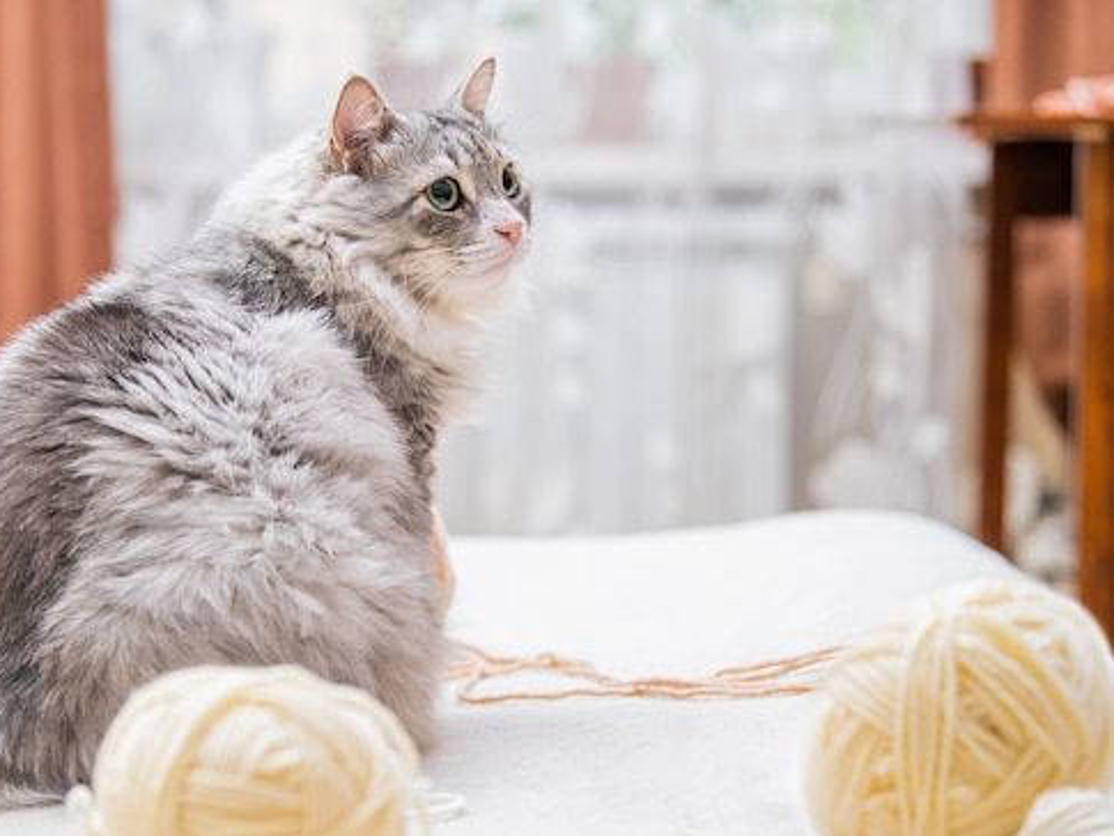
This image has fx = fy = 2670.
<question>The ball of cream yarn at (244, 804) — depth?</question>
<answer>I'd estimate 116.7 cm.</answer>
